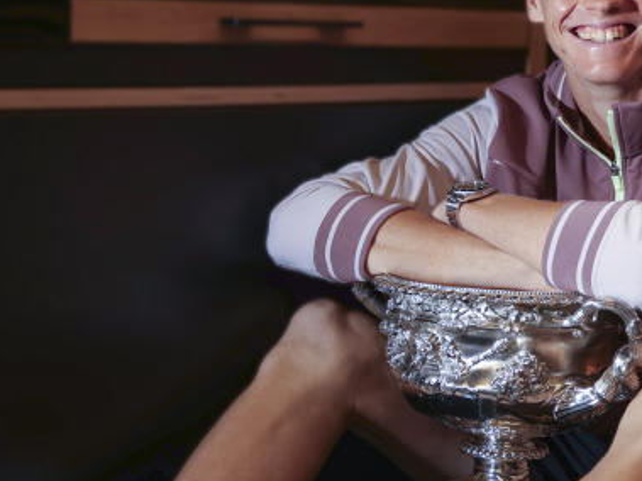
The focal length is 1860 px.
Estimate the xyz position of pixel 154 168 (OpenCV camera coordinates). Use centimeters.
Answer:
(-18, -8, 199)

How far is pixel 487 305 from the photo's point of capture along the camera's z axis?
6.03 ft

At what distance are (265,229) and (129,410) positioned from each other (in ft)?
0.89

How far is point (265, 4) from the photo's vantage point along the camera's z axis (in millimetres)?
2058

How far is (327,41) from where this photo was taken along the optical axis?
2.14 metres

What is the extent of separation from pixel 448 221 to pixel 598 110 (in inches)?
10.0

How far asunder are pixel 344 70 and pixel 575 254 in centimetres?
50

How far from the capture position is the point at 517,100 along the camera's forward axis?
218cm

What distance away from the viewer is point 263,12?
6.75 feet

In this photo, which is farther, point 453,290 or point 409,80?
point 409,80

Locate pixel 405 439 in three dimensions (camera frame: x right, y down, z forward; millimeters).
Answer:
(95, 224, 2076)

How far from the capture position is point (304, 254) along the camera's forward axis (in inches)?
78.8

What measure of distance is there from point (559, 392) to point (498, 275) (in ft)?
0.44

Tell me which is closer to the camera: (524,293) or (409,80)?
(524,293)

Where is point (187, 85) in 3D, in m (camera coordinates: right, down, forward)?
(-0.14, -0.17, 2.01)

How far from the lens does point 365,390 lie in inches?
79.2

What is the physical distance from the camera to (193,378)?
2075 mm

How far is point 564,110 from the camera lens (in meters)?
2.14

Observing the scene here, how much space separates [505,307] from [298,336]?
0.88ft

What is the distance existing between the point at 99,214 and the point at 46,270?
86 mm

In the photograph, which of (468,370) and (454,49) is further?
(454,49)
